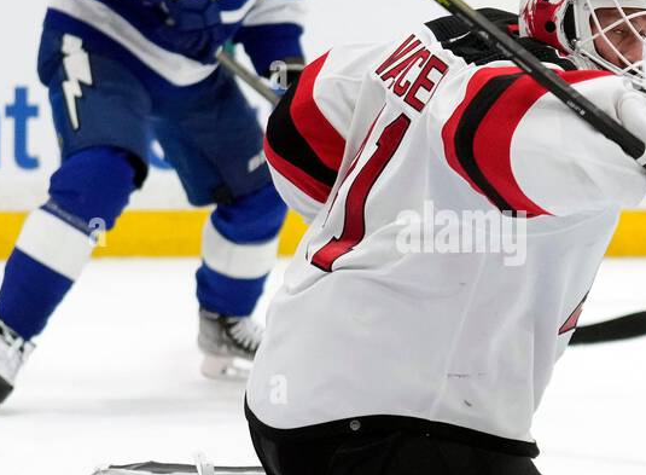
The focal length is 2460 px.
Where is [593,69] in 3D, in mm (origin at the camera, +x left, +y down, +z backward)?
(-287, -178, -2602)

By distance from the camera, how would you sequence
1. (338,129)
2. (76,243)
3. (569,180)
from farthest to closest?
1. (76,243)
2. (338,129)
3. (569,180)

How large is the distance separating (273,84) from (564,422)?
3.51 feet

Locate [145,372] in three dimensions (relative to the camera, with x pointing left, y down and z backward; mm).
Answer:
(376, 287, -5239)

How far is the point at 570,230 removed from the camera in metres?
2.66

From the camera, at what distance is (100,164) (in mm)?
4774

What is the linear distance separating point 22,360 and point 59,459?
0.57m

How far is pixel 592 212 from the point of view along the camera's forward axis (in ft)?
8.49

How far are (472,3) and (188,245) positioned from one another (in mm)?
1076

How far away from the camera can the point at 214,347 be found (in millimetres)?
5271

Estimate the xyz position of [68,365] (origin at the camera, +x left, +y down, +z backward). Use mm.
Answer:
(547, 276, -5324)

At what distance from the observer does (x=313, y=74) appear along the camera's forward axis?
2.86m

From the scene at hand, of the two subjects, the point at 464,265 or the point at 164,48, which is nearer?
the point at 464,265

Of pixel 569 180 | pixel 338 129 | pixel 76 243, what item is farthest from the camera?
pixel 76 243

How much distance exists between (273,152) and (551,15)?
0.41m

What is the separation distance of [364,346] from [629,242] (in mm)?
4732

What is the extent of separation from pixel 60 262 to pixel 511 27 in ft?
7.05

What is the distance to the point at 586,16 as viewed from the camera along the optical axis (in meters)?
2.64

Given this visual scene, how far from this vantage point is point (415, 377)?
8.85 feet

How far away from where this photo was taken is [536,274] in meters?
2.69

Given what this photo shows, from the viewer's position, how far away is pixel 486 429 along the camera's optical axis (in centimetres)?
273

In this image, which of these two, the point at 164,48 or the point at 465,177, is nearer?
the point at 465,177
